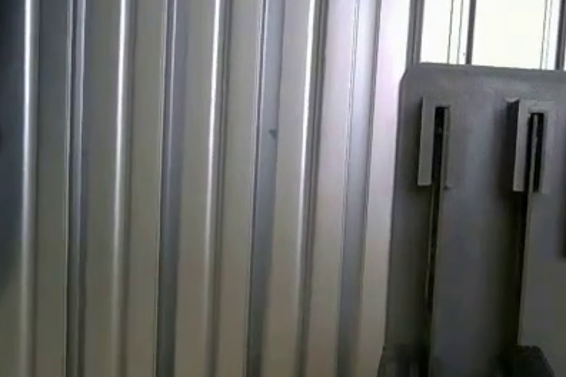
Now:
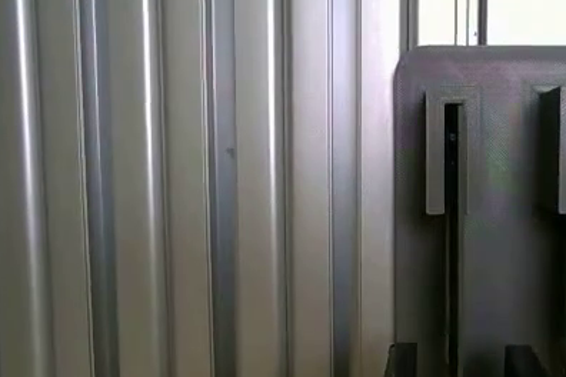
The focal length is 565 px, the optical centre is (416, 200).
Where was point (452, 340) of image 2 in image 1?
[431, 282]
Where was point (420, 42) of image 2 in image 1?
[422, 59]
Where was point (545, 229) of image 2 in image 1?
[504, 203]
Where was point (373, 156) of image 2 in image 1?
[381, 150]
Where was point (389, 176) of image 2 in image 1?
[392, 158]
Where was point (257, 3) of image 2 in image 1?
[301, 23]
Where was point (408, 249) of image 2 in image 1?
[403, 214]
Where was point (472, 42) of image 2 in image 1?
[460, 61]
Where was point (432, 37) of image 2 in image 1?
[430, 57]
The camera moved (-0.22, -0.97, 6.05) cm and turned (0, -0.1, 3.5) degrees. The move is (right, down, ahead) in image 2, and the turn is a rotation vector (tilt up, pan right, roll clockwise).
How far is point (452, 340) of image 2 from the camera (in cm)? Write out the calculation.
In image 1: (431, 282)
Lens distortion: small
Without the rotation = (431, 282) rotated by (0, 0.1, -3.5) degrees = (437, 281)
Parallax in y = 281 - 340 = -59 px
Pixels from centre = 281 - 200 = 81 px
Depth = (focal length * move down - pixels from centre * move ahead) / parallax = (565 * (-0.97) - 81 * 6.05) / (-59) = (-548.05 - 490.05) / (-59) = -1038.1 / (-59) = 17.6 cm
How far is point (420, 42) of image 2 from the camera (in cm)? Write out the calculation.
In image 1: (422, 59)
Lens distortion: small
Without the rotation = (422, 59) rotated by (0, 0.1, -3.5) degrees = (414, 59)
Parallax in y = 59 - 42 = 17 px
Pixels from centre = 59 - 200 = -141 px
Depth = (focal length * move down - pixels from centre * move ahead) / parallax = (565 * (-0.97) - (-141) * 6.05) / 17 = (-548.05 - (-853.05)) / 17 = 305 / 17 = 17.9 cm
